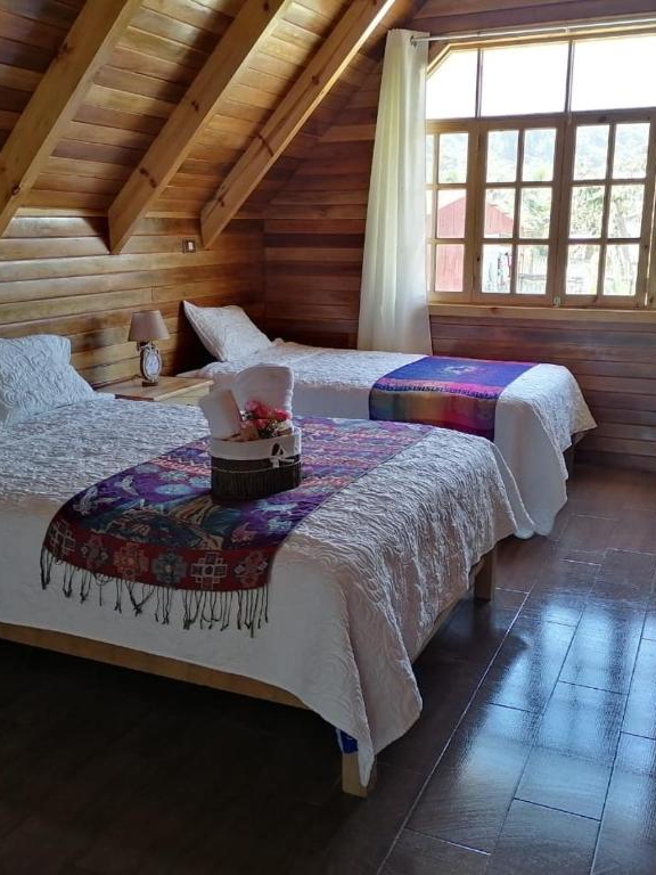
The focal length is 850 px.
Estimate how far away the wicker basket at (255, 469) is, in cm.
236.3
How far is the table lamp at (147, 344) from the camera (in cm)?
422.7
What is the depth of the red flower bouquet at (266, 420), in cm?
241.8
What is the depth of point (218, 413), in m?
2.391
